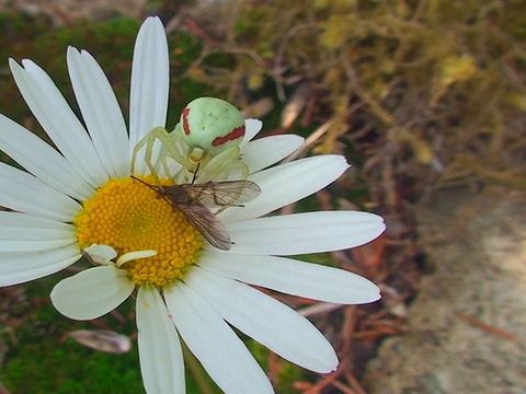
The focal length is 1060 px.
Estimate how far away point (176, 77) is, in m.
0.157
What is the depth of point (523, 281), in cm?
14.4
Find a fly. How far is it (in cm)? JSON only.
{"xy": [206, 200], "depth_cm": 12.1}
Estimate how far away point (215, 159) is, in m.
0.121
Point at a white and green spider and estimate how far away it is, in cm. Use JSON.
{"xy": [197, 142], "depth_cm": 11.9}
